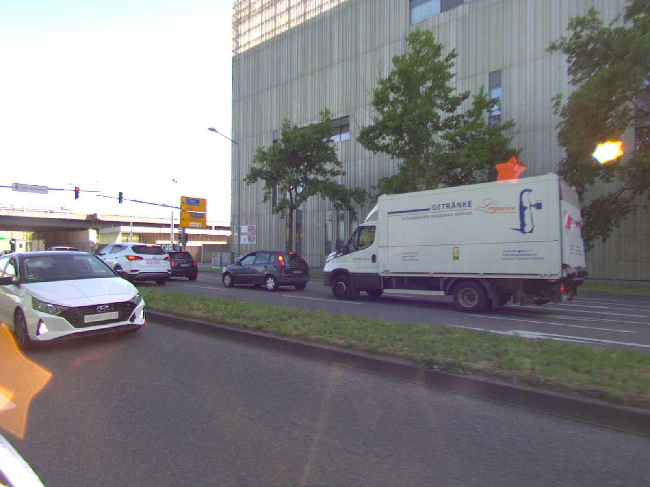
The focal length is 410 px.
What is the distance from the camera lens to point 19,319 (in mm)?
6348

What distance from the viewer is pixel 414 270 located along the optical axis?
10.2 meters

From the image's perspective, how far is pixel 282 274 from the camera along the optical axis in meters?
14.0

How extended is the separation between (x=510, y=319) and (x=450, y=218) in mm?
2533

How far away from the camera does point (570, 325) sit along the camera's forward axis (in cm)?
781

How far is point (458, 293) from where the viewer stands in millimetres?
9500

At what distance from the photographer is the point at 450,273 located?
31.4 ft

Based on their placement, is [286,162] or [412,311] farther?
[286,162]

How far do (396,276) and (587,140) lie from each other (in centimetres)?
1070

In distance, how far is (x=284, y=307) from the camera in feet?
33.5

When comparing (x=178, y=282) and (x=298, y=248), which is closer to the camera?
(x=178, y=282)

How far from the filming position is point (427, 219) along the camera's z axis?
10.0m

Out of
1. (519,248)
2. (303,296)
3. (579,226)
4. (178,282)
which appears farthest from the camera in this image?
(178,282)

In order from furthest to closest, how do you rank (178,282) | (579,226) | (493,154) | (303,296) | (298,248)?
(298,248) → (178,282) → (493,154) → (303,296) → (579,226)

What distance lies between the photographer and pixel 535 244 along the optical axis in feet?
27.8

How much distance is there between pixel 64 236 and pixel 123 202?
167 ft

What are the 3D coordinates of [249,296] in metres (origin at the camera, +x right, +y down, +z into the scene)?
(-2.43, 1.66, 12.94)

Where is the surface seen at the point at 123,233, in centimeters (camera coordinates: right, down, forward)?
(-2982, -137, 5938)

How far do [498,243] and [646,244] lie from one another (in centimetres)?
1714

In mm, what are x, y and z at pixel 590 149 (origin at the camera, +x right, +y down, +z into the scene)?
(8992, -3095, 13905)

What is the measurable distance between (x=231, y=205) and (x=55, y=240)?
167 ft

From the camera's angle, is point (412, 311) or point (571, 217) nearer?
point (571, 217)

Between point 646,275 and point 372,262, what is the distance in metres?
17.7
